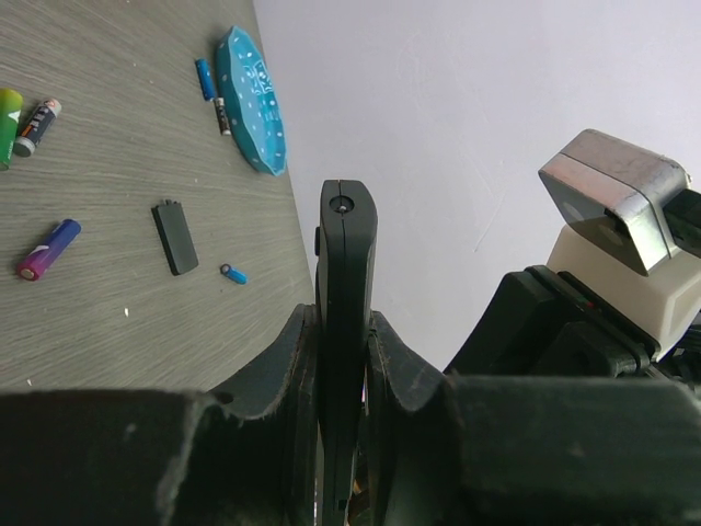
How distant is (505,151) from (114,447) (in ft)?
2.693

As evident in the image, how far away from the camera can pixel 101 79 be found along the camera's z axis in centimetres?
29.4

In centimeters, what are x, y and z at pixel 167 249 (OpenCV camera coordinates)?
(-14.3, -1.2, 33.2)

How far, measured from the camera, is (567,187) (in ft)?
0.476

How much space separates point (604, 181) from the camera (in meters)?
0.135

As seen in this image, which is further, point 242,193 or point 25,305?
point 242,193

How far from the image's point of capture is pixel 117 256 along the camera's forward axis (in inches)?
10.91

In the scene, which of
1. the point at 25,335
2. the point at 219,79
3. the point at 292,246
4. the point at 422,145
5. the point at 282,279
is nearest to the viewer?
the point at 25,335

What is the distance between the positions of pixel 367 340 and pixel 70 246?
21.2 cm

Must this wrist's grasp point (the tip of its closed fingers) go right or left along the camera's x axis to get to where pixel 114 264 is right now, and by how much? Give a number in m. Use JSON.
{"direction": "left", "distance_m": 0.148}

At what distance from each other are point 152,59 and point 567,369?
393 millimetres

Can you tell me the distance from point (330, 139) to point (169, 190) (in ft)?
1.576

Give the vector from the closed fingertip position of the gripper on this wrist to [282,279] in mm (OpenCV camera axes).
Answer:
(-96, 3, 466)

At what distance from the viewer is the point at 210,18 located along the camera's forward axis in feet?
1.740

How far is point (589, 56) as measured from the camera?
0.739 m

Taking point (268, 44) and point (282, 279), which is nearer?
point (282, 279)

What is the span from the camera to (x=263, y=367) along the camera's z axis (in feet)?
0.295

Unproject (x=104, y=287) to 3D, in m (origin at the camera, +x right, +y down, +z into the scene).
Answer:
(-0.150, 0.014, 0.260)

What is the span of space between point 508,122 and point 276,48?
1.454 ft

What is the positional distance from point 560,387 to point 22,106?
0.285 m

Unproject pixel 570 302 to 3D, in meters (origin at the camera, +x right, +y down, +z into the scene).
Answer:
(0.083, 0.014, 0.163)

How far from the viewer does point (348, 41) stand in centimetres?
77.5

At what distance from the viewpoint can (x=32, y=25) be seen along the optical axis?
0.243 meters

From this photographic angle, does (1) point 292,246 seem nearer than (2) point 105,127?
No

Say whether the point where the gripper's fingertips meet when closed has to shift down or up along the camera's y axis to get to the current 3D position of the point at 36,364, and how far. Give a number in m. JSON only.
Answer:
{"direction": "down", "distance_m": 0.029}

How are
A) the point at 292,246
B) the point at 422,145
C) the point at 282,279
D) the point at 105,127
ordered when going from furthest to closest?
the point at 422,145 → the point at 292,246 → the point at 282,279 → the point at 105,127

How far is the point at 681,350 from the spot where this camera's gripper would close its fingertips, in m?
0.151
